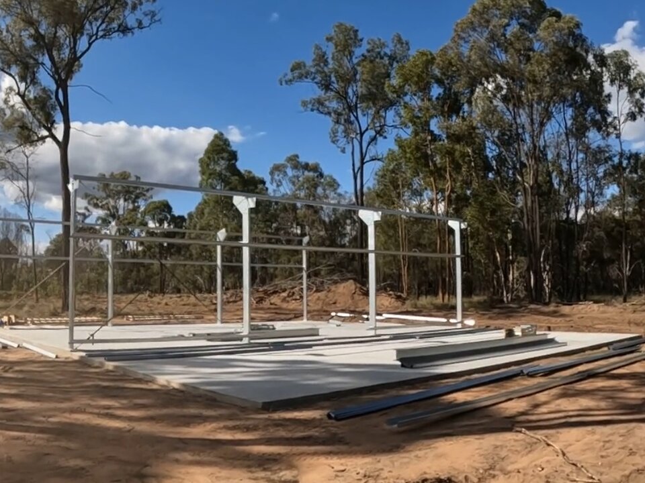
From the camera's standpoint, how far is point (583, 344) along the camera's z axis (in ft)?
36.3

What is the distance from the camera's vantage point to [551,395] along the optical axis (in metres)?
6.56

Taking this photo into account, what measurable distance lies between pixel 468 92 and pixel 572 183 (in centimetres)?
723

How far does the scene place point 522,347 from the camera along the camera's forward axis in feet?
34.5

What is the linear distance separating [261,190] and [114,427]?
3367 centimetres

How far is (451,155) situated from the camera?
84.7 ft

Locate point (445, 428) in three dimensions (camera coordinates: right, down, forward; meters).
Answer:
(1.05, 1.60, 5.15)

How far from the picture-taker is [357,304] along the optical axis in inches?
1017

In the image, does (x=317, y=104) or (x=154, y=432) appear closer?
(x=154, y=432)

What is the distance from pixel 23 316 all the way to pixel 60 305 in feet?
9.90

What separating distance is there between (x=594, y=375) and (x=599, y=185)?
81.1ft

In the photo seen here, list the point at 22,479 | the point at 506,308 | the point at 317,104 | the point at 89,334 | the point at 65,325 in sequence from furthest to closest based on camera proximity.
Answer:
the point at 317,104 → the point at 506,308 → the point at 65,325 → the point at 89,334 → the point at 22,479

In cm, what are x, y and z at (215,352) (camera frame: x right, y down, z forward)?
(-174, 181, 975)

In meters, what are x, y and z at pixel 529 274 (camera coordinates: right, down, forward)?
(9.29, 1.46, 27.14)

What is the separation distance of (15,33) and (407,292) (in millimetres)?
19477

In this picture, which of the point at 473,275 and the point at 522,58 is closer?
the point at 522,58

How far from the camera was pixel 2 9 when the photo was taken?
2147 centimetres

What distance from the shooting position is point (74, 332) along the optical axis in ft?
42.8

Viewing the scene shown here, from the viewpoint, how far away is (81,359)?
885 centimetres

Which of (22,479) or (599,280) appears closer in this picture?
(22,479)

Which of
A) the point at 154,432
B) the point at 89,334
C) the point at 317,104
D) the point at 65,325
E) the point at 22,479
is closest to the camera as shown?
the point at 22,479

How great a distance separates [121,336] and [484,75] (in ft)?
67.7

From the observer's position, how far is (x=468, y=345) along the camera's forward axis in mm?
9496
